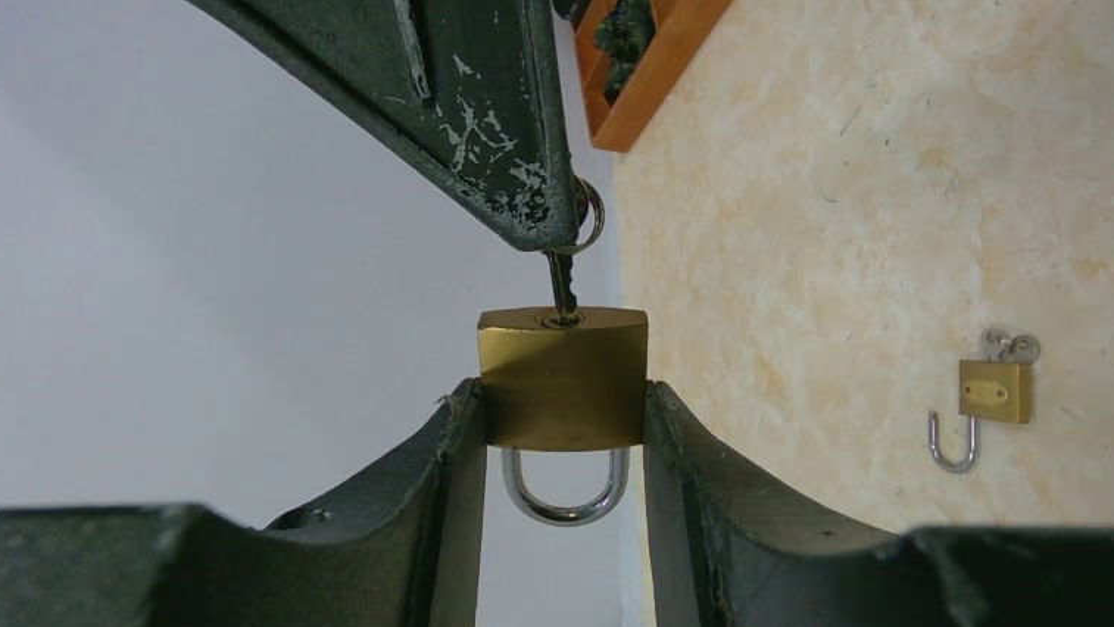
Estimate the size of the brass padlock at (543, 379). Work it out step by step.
True span ≈ 3.5 cm
Endpoints: (481, 379), (645, 379)
Span in the image = 645 - 481 = 164 px
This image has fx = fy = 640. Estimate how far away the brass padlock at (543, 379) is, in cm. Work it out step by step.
Depth = focal length × true span / span in the image = 640 × 3.5 / 164 = 13.7 cm
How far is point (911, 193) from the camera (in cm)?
39.8
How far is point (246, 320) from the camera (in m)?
0.646
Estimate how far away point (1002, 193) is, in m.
0.345
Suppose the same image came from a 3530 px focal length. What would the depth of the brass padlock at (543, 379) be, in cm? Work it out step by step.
Depth = focal length × true span / span in the image = 3530 × 3.5 / 164 = 75.3 cm
